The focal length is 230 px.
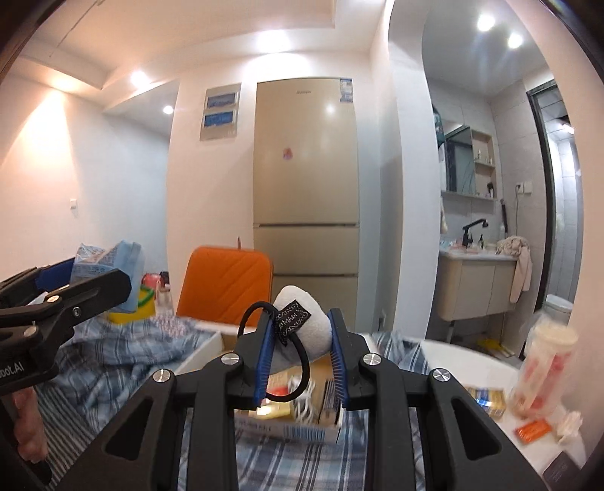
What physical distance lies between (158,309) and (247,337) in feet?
8.811

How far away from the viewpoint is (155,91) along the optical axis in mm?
1610

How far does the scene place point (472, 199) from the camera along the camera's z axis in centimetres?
145.9

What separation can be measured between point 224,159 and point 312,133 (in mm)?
841

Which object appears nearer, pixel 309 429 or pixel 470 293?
pixel 309 429

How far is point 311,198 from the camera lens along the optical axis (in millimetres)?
1084

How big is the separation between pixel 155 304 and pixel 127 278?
280.9 centimetres

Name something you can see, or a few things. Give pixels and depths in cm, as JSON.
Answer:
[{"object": "plush toy", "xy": [305, 328], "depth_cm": 10.1}]

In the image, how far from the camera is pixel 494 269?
1.107m

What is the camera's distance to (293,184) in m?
1.080

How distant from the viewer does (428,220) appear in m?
1.125

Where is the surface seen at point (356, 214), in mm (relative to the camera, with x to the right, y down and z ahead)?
(266, -191, 1083)

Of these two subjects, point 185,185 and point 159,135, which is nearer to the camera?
point 185,185

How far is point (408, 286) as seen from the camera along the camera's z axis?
1186 millimetres

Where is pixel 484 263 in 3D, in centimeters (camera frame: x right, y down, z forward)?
(113.7, 5.3, 110.8)

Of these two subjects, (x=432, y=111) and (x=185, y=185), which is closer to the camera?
(x=432, y=111)

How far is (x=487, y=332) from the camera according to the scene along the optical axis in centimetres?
155.3

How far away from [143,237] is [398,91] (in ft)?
11.089
